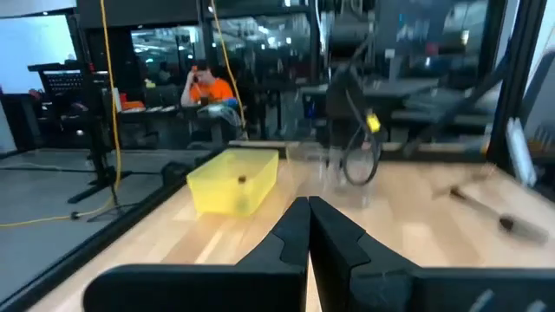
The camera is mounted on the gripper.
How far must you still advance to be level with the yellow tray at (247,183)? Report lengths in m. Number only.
0.334
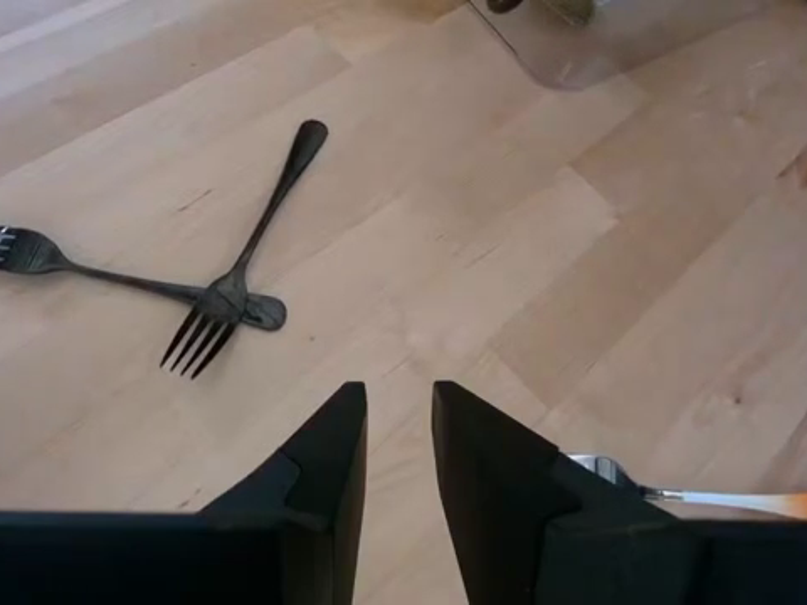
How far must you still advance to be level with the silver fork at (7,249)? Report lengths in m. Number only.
0.161
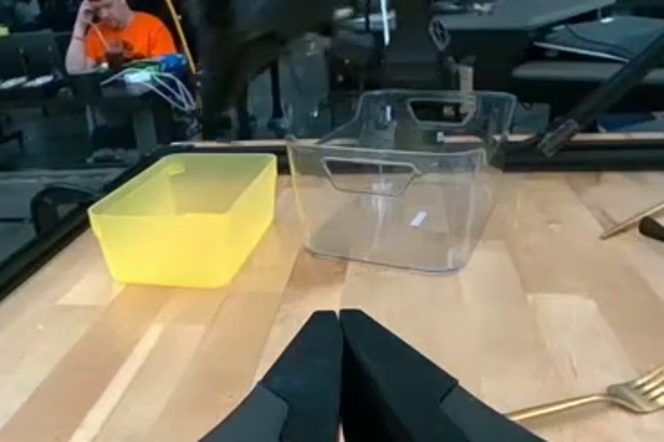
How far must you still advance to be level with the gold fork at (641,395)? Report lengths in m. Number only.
0.185
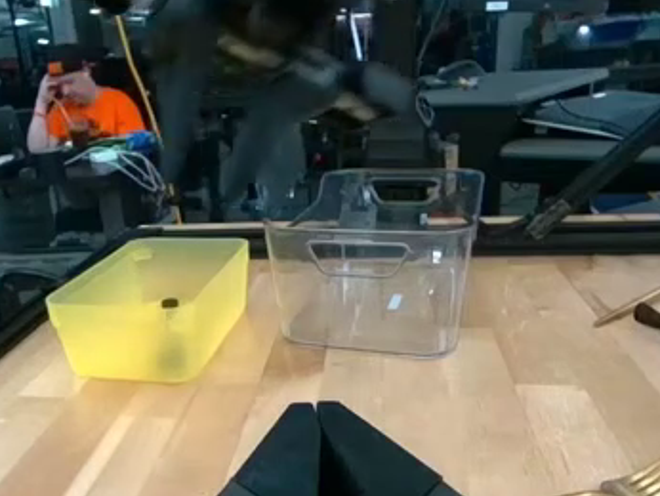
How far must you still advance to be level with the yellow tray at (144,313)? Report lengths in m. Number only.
0.345
